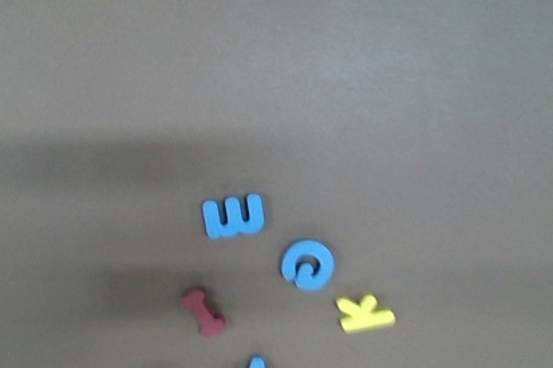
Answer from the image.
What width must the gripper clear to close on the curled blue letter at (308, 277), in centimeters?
Approximately 3.3 cm.

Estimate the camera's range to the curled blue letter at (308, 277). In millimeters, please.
Approximately 323 mm.

